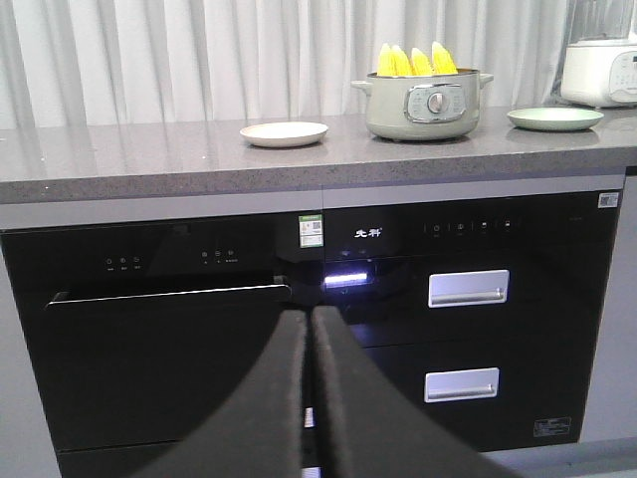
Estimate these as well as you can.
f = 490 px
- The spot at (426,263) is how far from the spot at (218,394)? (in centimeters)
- ~51.4 cm
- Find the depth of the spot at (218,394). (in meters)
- Depth: 1.047 m.
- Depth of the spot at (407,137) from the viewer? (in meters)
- The camera is 1.022 m from the spot at (407,137).
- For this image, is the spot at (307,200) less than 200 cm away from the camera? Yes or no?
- Yes
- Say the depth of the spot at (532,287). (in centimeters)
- Close to 103.5 cm.
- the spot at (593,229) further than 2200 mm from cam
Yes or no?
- No
